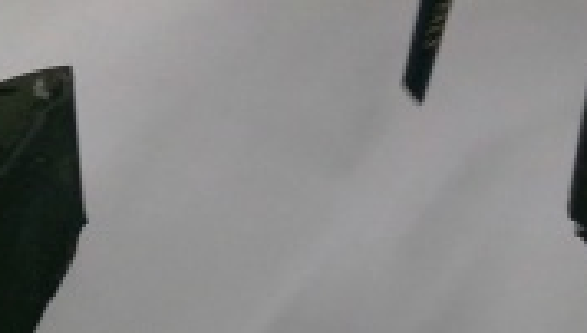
[INFO] depth of the spot at 394,4 (cm): 20.2
[INFO] Euclidean distance the spot at 354,324 to the spot at 394,4 (cm): 9.7
[INFO] farther from lens, the spot at 28,268 or the spot at 354,235: spot at 354,235
[INFO] camera range to the spot at 516,123 (cm): 17.9
[INFO] range to the spot at 453,47 (cm): 19.3
